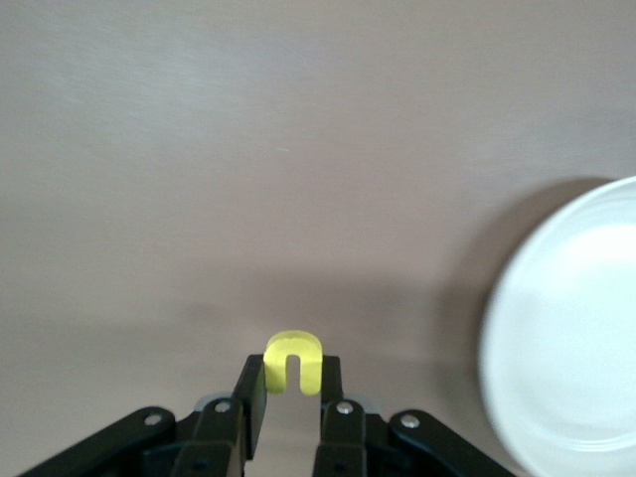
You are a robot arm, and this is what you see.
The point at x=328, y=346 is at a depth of 9.0 in.
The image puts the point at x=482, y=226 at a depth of 8.9 in.
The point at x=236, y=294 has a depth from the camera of 8.6 in.
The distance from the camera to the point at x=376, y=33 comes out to 8.2 in.
